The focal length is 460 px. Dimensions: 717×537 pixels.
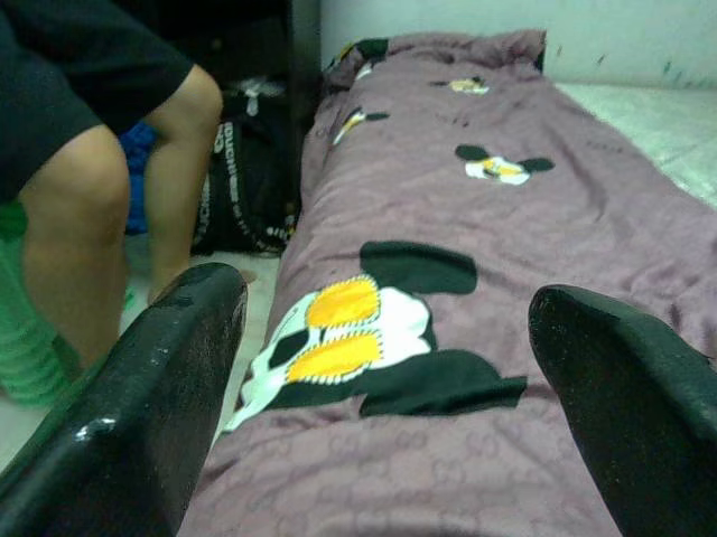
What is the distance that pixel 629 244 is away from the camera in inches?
18.00

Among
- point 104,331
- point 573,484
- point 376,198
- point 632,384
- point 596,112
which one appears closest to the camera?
point 632,384

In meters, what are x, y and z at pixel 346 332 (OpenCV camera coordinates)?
(-0.012, 0.050, 0.350)

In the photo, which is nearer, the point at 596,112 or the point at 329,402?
the point at 329,402

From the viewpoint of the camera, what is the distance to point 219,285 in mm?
88

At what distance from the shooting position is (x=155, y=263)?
93.3 centimetres

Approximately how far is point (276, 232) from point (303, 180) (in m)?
0.149

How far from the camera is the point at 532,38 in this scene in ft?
3.881

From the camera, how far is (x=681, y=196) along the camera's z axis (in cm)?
56.2

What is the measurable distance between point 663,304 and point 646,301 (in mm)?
12

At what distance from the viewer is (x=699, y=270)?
40.9cm

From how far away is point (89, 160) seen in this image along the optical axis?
0.518 meters

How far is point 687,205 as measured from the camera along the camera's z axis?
0.531 meters

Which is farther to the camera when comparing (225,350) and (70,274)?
(70,274)

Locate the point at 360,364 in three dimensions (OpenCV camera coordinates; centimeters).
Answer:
(-0.1, 6.5, 31.1)

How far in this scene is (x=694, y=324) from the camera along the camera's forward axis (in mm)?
348

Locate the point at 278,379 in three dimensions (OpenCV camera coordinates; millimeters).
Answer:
(-59, 79, 322)

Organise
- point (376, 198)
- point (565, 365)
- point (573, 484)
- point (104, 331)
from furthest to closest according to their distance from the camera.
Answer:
point (104, 331), point (376, 198), point (573, 484), point (565, 365)

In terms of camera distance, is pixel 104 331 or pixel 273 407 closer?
pixel 273 407

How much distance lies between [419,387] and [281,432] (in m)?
0.087

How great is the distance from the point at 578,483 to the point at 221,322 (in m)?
0.210

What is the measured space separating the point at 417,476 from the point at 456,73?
1107 millimetres

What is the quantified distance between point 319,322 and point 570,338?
11.74 inches
